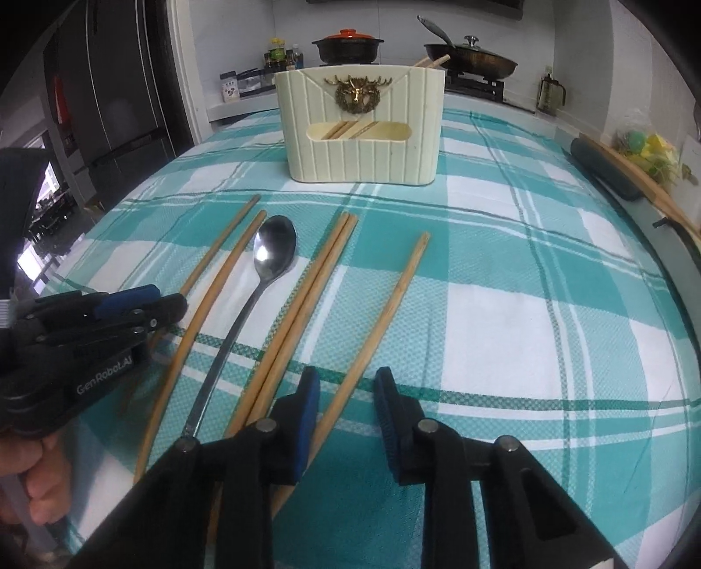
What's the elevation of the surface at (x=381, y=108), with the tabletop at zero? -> 7.9 centimetres
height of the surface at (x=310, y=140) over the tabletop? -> 4.7 centimetres
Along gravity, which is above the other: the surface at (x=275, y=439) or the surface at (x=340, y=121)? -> the surface at (x=340, y=121)
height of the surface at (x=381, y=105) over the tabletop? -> 8.2 centimetres
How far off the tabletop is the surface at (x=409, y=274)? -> 0.0 centimetres
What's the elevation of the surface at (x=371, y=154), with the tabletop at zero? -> 3.1 centimetres
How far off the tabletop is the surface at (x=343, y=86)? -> 10.1 centimetres
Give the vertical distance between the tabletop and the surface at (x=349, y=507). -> 0.0 centimetres
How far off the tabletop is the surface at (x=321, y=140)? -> 4.6 centimetres
